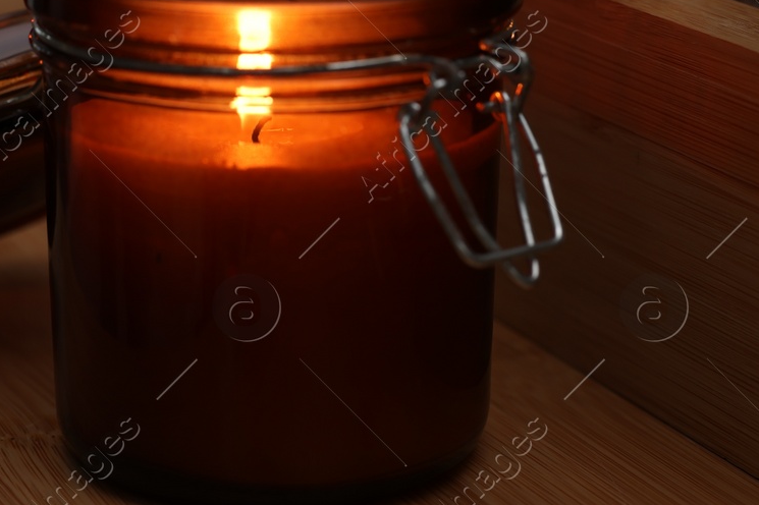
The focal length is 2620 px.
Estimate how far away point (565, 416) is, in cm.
52.8
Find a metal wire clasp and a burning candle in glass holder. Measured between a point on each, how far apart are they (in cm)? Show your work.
Metal wire clasp: at (518, 151), depth ~ 47.1 cm
Burning candle in glass holder: at (227, 195), depth ~ 46.6 cm
Difference in the image plane ~ 5.2 cm
Depth difference = 47.1 - 46.6 = 0.5 cm
Total distance = sqrt(difference in the image plane**2 + depth difference**2) = sqrt(5.2**2 + 0.5**2) = 5.2 cm
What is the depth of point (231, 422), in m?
0.474
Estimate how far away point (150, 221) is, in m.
0.472
